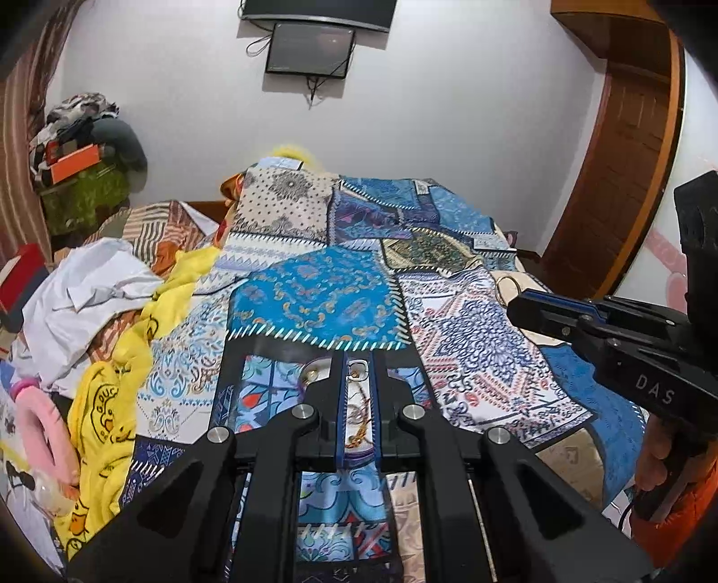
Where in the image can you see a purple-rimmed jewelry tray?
(314, 374)

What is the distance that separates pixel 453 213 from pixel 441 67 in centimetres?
103.5

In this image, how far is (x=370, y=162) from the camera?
1436 mm

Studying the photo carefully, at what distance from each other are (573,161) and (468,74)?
1.203 metres

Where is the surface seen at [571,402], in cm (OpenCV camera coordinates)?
(23.8, 12.7, 22.2)

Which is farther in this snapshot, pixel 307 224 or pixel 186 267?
pixel 307 224

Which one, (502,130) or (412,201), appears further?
(502,130)

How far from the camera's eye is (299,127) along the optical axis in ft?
4.063

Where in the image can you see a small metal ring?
(358, 367)

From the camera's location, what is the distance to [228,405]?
0.219m

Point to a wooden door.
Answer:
[628,179]

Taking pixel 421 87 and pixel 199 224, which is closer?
pixel 199 224

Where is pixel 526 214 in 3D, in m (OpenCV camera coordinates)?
(1.313, -0.588, 1.833)

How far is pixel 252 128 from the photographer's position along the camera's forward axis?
3.876 ft

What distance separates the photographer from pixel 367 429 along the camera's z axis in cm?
21.0

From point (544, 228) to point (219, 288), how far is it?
2.434 m

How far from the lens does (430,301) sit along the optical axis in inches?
15.42

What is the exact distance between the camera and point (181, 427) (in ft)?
0.698

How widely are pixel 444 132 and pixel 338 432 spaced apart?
167.9 cm

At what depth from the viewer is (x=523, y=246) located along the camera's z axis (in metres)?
2.047
